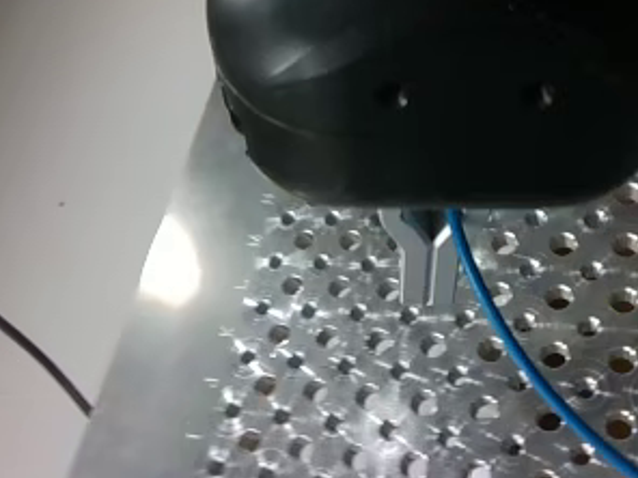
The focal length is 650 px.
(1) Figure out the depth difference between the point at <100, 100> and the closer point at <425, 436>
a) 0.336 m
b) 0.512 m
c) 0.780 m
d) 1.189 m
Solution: d
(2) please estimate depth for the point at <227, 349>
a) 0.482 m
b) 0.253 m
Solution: b
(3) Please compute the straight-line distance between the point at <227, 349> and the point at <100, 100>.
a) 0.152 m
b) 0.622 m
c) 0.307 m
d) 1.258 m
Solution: d
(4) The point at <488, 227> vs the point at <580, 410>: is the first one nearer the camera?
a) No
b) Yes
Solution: a
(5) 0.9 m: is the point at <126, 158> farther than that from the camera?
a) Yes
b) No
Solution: a
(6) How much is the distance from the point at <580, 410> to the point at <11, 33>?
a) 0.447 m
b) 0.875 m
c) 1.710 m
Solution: c
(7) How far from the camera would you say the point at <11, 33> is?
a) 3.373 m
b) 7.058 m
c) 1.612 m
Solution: c
